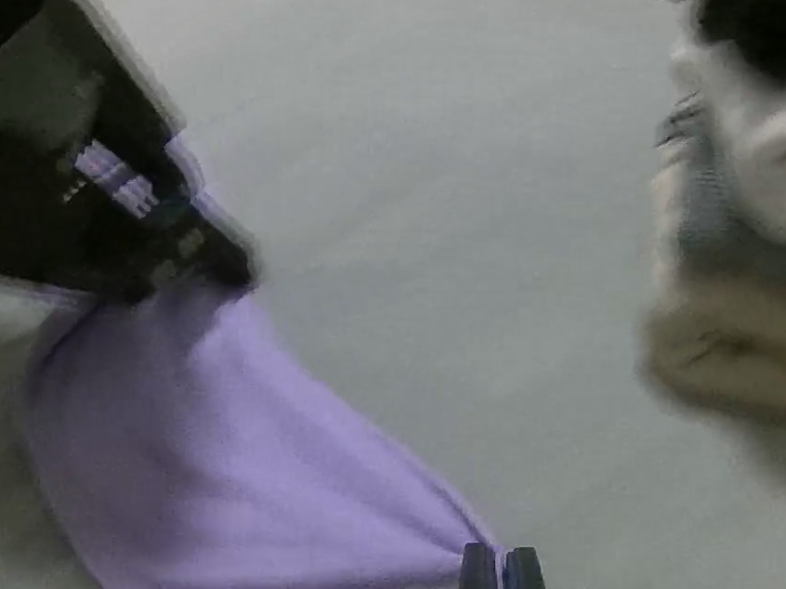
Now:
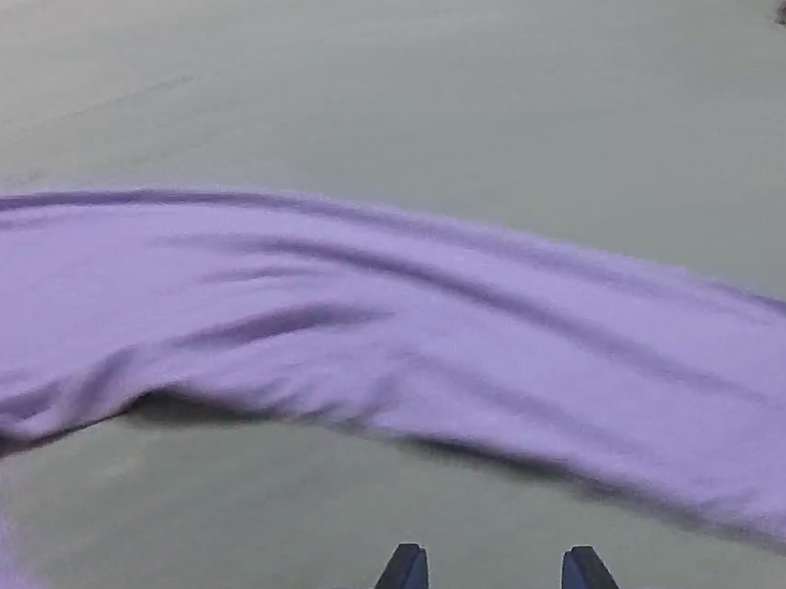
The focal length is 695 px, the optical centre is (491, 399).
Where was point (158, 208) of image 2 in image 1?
out of view
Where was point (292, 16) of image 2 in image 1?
out of view
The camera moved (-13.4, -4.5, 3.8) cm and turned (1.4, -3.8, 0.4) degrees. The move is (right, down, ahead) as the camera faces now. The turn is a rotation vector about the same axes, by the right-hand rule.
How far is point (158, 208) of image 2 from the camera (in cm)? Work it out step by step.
Match in image 1: out of view, so can't triangulate
Depth ≈ 32.0 cm
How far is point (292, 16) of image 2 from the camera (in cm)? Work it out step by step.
Match in image 1: out of view, so can't triangulate
Depth ≈ 56.5 cm
